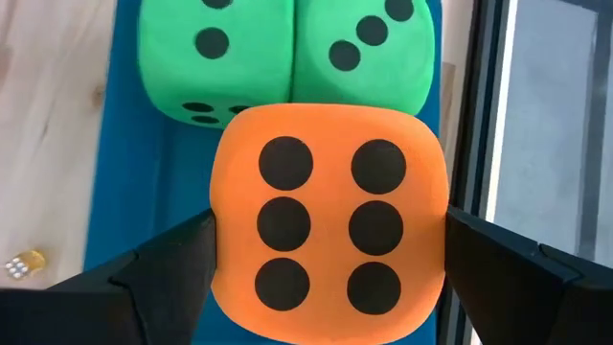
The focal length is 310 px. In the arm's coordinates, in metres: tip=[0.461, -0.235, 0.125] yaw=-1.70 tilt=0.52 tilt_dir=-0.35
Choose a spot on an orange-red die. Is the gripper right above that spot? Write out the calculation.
Orange-red die: pixel (329, 180)
Where the gripper would land: (334, 223)
Offset right in the image: about -0.005 m
Offset up in the image: about 0.013 m
Image right, in the arm's axes = (cos(yaw), sin(yaw)) = (cos(-1.70), sin(-1.70)) = (-0.129, -0.992)
Image up, in the arm's axes = (-sin(yaw), cos(yaw)) = (0.992, -0.129)
Move = offset right * image right + offset up * image up = -0.005 * (-0.129, -0.992) + 0.013 * (0.992, -0.129) = (0.014, 0.003) m
New position = tip + move = (0.461, -0.235) + (0.014, 0.003) = (0.475, -0.232) m
Length of the move = sqrt(0.014^2 + 0.003^2) = 0.014 m
Lined up (within 0.02 m)? 0.014 < 0.02, so yes
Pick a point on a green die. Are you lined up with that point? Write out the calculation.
Green die: pixel (215, 43)
Where the gripper would land: (334, 223)
Offset right in the image: about -0.051 m
Offset up in the image: about 0.088 m
Image right, in the arm's axes = (cos(yaw), sin(yaw)) = (cos(-1.70), sin(-1.70)) = (-0.129, -0.992)
Image up, in the arm's axes = (-sin(yaw), cos(yaw)) = (0.992, -0.129)
Move = offset right * image right + offset up * image up = -0.051 * (-0.129, -0.992) + 0.088 * (0.992, -0.129) = (0.094, 0.039) m
New position = tip + move = (0.461, -0.235) + (0.094, 0.039) = (0.555, -0.196) m
Length of the move = sqrt(0.094^2 + 0.039^2) = 0.102 m
Lined up (within 0.02 m)? 0.102 >= 0.02, so no
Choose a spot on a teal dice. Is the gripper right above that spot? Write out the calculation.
Teal dice: pixel (237, 54)
Where the gripper would land: (334, 223)
Offset right in the image: about -0.041 m
Offset up in the image: about 0.083 m
Image right, in the arm's axes = (cos(yaw), sin(yaw)) = (cos(-1.70), sin(-1.70)) = (-0.129, -0.992)
Image up, in the arm's axes = (-sin(yaw), cos(yaw)) = (0.992, -0.129)
Move = offset right * image right + offset up * image up = -0.041 * (-0.129, -0.992) + 0.083 * (0.992, -0.129) = (0.088, 0.030) m
New position = tip + move = (0.461, -0.235) + (0.088, 0.030) = (0.549, -0.205) m
Length of the move = sqrt(0.088^2 + 0.030^2) = 0.093 m
Lined up (within 0.02 m)? 0.093 >= 0.02, so no
